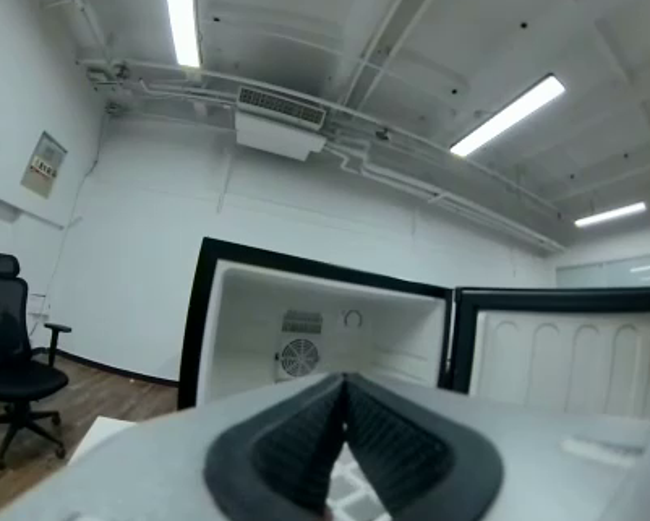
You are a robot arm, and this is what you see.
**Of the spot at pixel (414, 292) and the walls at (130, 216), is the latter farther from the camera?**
Yes.

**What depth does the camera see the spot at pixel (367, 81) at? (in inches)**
89.1 inches or so.

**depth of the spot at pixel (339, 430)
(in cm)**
Around 10.0 centimeters.

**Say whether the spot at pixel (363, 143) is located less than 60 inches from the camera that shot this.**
No.

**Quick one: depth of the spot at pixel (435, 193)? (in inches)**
That's 125.0 inches.

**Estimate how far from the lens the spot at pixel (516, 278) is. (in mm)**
That's 4101 millimeters.

